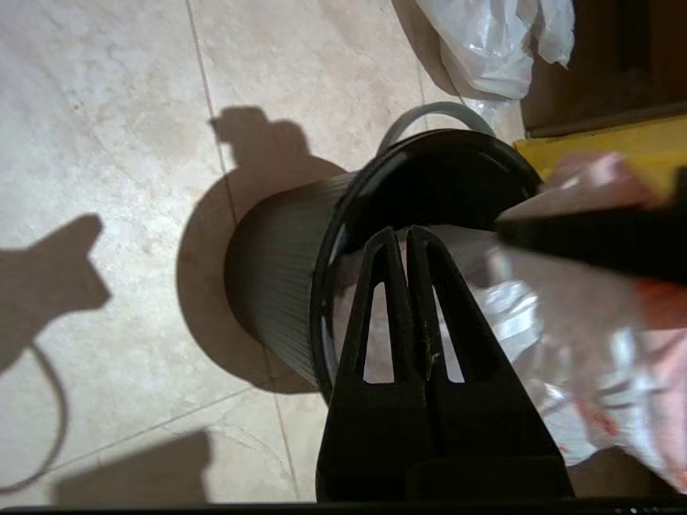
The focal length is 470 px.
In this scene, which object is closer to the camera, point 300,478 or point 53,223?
point 53,223

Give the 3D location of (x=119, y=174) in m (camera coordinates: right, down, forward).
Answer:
(-0.211, -0.078, 0.450)

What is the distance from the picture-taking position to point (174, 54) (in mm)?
471

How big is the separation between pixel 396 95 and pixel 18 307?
0.470 m

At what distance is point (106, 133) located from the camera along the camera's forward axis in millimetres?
445

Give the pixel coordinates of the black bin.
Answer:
(281, 287)

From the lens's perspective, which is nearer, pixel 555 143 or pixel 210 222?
pixel 210 222

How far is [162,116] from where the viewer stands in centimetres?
46.8

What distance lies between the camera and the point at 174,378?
480mm

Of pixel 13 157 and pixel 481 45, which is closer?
pixel 13 157

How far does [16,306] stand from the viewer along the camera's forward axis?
41.4cm

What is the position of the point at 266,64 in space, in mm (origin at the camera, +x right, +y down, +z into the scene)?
(-84, -214, 522)

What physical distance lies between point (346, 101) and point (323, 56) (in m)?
0.057

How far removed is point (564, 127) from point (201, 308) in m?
0.512

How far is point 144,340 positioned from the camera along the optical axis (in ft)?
1.528

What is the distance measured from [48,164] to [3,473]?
273 millimetres

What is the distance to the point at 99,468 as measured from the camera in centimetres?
45.1

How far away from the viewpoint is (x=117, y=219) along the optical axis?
450 mm
